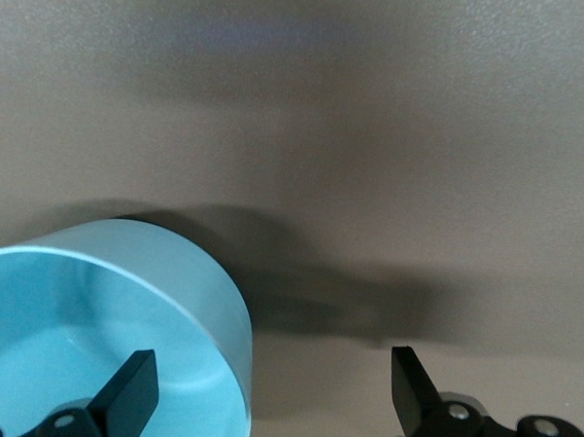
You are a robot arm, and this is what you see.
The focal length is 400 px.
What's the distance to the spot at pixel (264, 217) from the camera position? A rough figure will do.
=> It's roughly 15 centimetres from the lens.
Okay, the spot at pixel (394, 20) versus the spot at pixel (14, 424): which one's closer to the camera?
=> That's the spot at pixel (394, 20).
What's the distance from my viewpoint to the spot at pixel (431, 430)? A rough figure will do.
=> The depth is 10 centimetres.
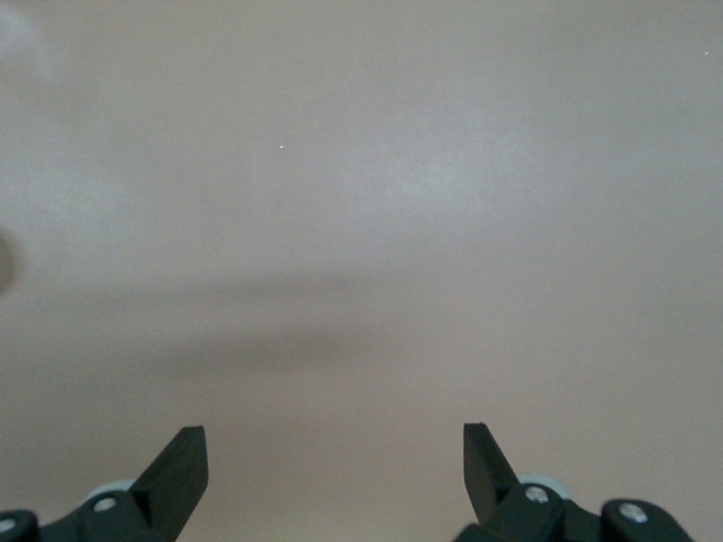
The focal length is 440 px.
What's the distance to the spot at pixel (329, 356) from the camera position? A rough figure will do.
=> It's roughly 66 centimetres from the lens.
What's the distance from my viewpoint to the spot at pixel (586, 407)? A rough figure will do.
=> The depth is 66 centimetres.
